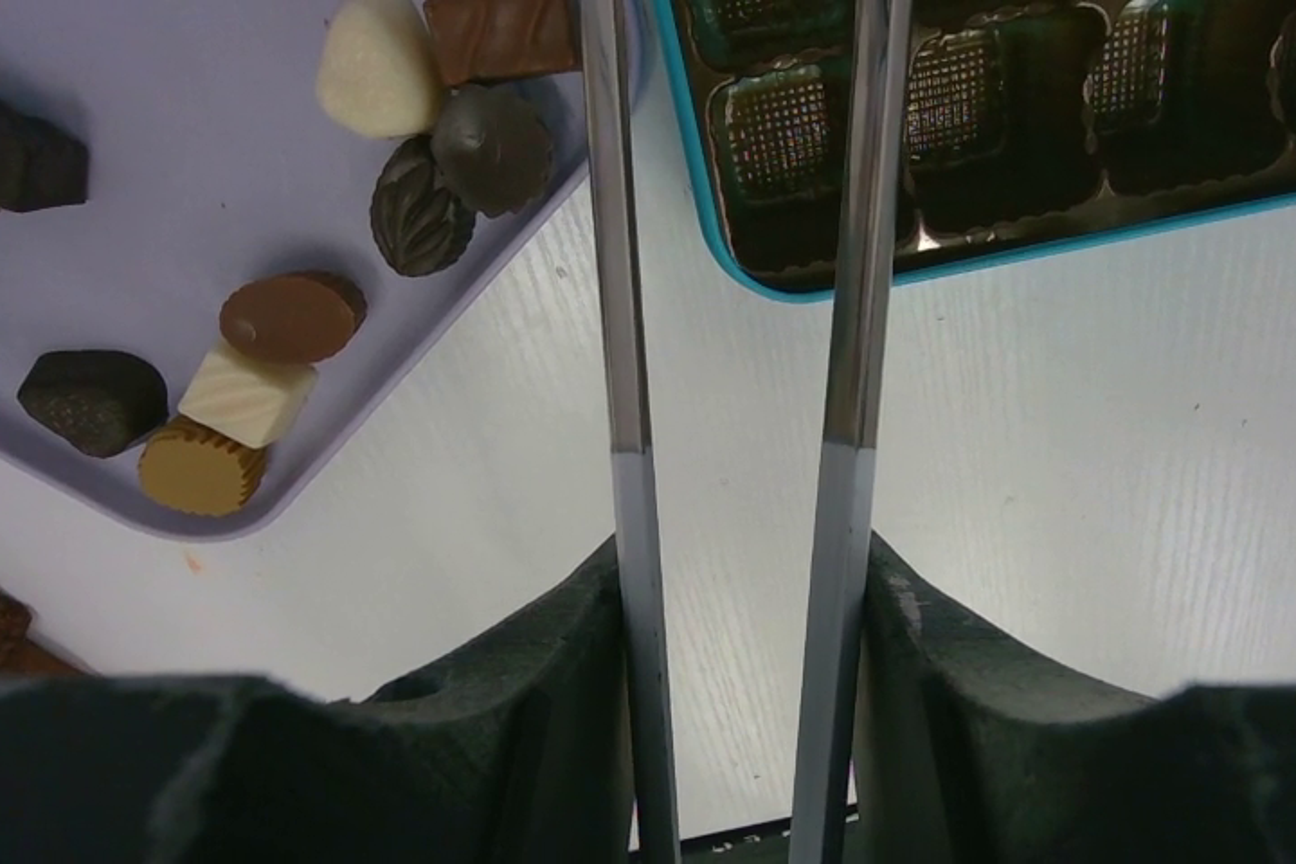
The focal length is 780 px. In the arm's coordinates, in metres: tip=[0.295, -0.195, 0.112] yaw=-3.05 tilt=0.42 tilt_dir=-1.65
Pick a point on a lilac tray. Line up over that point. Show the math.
Lilac tray: pixel (231, 179)
Where the gripper would land: (723, 346)
Offset right in the picture ~ -0.129 m
Offset up in the picture ~ 0.054 m
Picture right, in the arm's axes = (cos(yaw), sin(yaw)) = (cos(-3.05), sin(-3.05)) = (-0.996, -0.091)
Picture up, in the arm's axes = (-sin(yaw), cos(yaw)) = (0.091, -0.996)
Move = offset right * picture right + offset up * picture up = -0.129 * (-0.996, -0.091) + 0.054 * (0.091, -0.996) = (0.133, -0.042) m
Target = tip + move = (0.295, -0.195) + (0.133, -0.042) = (0.428, -0.237) m
Distance to move = sqrt(0.133**2 + (-0.042)**2) = 0.139 m
Lined up before the move (within 0.02 m)? 0.139 >= 0.02, so no
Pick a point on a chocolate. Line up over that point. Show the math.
Chocolate: pixel (422, 216)
Where the gripper would land: (723, 346)
Offset right in the picture ~ -0.076 m
Offset up in the picture ~ 0.046 m
Picture right, in the arm's axes = (cos(yaw), sin(yaw)) = (cos(-3.05), sin(-3.05)) = (-0.996, -0.091)
Picture up, in the arm's axes = (-sin(yaw), cos(yaw)) = (0.091, -0.996)
Move = offset right * picture right + offset up * picture up = -0.076 * (-0.996, -0.091) + 0.046 * (0.091, -0.996) = (0.080, -0.039) m
Target = tip + move = (0.295, -0.195) + (0.080, -0.039) = (0.375, -0.234) m
Distance to move = sqrt(0.080**2 + (-0.039)**2) = 0.089 m
Lined up before the move (within 0.02 m)? 0.089 >= 0.02, so no
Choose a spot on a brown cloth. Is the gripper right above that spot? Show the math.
Brown cloth: pixel (26, 657)
Where the gripper would land: (723, 346)
Offset right in the picture ~ -0.243 m
Offset up in the picture ~ -0.101 m
Picture right, in the arm's axes = (cos(yaw), sin(yaw)) = (cos(-3.05), sin(-3.05)) = (-0.996, -0.091)
Picture up, in the arm's axes = (-sin(yaw), cos(yaw)) = (0.091, -0.996)
Move = offset right * picture right + offset up * picture up = -0.243 * (-0.996, -0.091) + (-0.101) * (0.091, -0.996) = (0.233, 0.123) m
Target = tip + move = (0.295, -0.195) + (0.233, 0.123) = (0.528, -0.072) m
Distance to move = sqrt(0.233**2 + 0.123**2) = 0.263 m
Lined up (within 0.02 m)? 0.263 >= 0.02, so no
